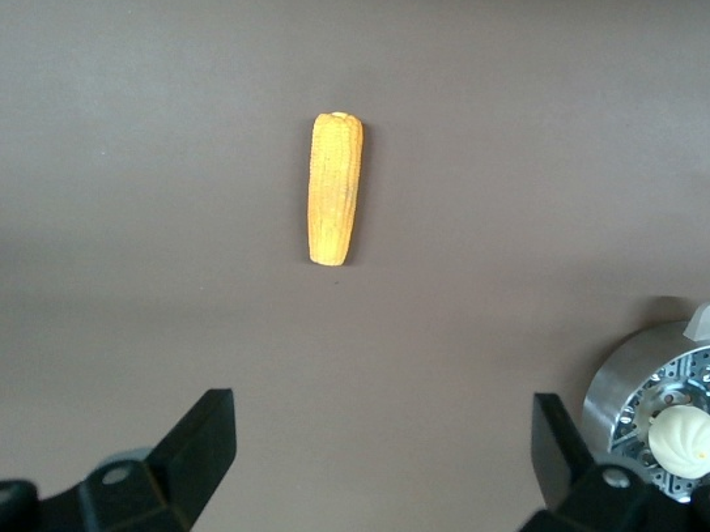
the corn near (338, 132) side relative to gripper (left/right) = left
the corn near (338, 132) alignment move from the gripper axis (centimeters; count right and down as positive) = -6.7, -10.6
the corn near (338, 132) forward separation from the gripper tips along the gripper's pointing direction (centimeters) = 34.4
